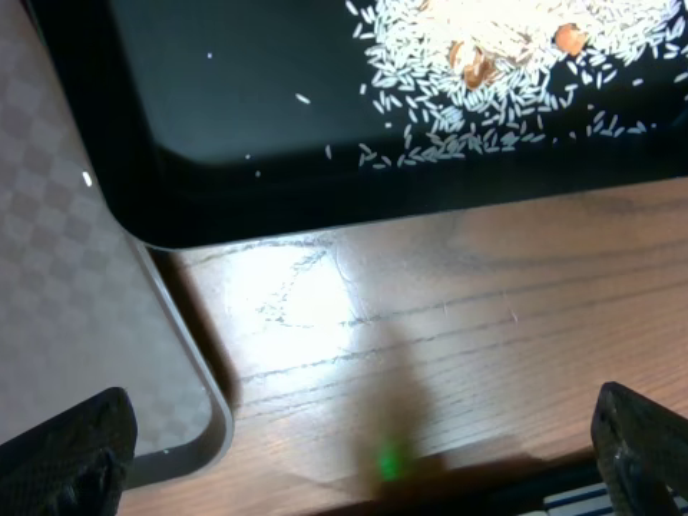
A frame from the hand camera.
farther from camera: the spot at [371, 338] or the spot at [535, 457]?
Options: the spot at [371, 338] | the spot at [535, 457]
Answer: the spot at [535, 457]
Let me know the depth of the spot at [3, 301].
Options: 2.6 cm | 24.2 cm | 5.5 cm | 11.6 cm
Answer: 24.2 cm
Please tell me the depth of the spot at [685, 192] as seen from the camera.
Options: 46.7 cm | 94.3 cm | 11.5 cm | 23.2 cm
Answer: 23.2 cm
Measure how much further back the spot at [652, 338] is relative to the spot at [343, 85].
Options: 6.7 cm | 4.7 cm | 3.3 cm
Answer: 6.7 cm
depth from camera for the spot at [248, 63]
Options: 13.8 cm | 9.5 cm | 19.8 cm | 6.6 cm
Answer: 19.8 cm
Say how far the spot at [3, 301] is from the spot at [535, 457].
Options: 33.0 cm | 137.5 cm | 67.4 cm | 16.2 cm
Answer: 33.0 cm
